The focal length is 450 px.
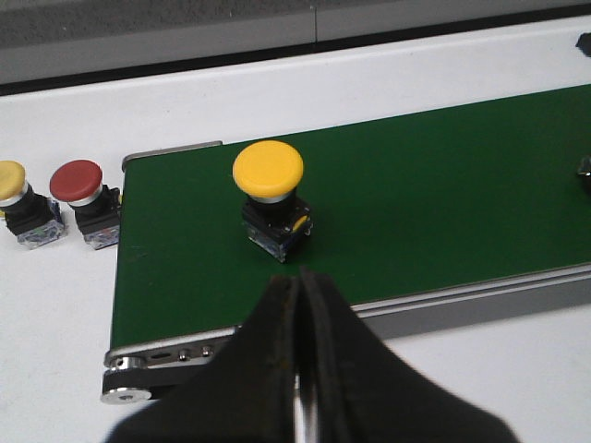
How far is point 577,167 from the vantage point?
321 millimetres

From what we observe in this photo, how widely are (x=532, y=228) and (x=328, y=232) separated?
13.2 cm

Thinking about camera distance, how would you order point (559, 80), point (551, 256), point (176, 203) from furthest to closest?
point (559, 80)
point (176, 203)
point (551, 256)

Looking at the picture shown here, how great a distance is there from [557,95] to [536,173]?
8.6cm

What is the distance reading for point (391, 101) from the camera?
0.469 metres

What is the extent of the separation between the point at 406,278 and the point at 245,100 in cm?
28.4

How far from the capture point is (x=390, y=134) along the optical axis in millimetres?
352

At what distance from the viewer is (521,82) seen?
47.2 centimetres

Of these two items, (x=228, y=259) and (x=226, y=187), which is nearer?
(x=228, y=259)

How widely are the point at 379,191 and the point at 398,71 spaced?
0.225 metres

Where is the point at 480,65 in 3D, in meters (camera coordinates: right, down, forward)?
(0.199, -0.146, 0.492)

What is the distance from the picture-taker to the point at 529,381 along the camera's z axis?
12.05 inches

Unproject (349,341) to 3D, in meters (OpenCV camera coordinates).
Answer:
(0.010, 0.025, 0.082)

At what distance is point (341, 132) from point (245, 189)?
14.3cm

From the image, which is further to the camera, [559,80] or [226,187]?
[559,80]

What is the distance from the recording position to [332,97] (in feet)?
1.572

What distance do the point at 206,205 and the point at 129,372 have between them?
0.389ft

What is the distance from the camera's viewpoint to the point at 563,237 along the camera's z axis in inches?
11.43

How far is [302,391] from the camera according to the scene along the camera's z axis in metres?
0.112

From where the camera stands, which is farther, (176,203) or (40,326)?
(40,326)

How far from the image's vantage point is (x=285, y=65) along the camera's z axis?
51.3 cm

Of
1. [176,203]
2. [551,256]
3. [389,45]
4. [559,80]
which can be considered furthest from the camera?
[389,45]

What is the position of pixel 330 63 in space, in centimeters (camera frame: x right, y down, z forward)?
(3.8, -15.5, 51.1)
